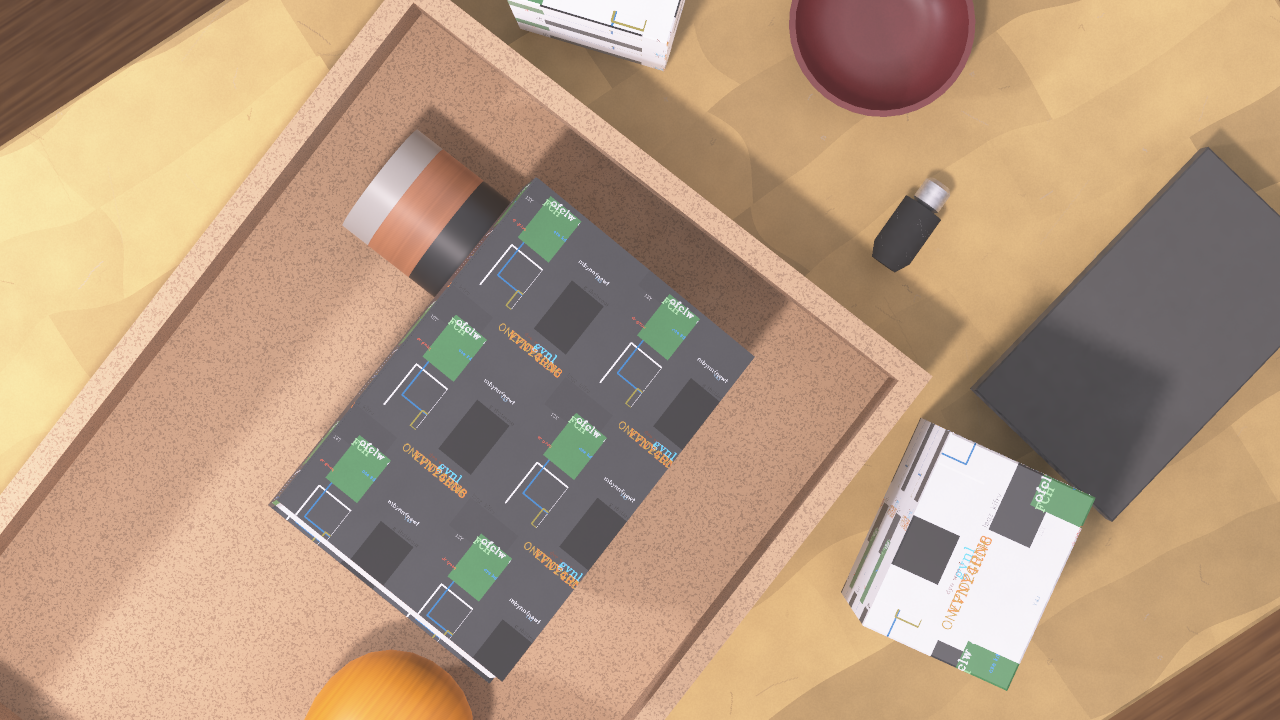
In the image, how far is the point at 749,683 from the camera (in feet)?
6.169

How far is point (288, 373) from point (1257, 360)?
0.453 m

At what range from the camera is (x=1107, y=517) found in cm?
185.1

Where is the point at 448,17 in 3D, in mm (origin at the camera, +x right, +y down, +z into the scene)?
(-86, -155, 1799)

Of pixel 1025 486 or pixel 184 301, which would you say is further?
pixel 184 301

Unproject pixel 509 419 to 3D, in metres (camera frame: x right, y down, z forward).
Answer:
(-0.058, 0.026, 1.767)

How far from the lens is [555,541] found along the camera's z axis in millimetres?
1766

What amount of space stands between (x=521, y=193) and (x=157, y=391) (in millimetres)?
214

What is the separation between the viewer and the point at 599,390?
1777 millimetres

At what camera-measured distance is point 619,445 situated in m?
1.777

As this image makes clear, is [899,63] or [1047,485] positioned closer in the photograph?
[1047,485]

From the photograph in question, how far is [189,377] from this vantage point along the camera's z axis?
6.150 feet

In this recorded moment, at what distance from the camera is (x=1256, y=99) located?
1.875 m

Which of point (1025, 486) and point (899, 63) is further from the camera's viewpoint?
point (899, 63)

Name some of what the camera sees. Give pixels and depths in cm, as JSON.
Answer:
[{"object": "book", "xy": [512, 431], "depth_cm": 176.7}, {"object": "box", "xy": [1147, 337], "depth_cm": 184.9}]

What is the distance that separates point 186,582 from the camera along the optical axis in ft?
6.156

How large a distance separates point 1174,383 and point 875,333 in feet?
0.495

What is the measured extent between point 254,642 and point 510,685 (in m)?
0.122
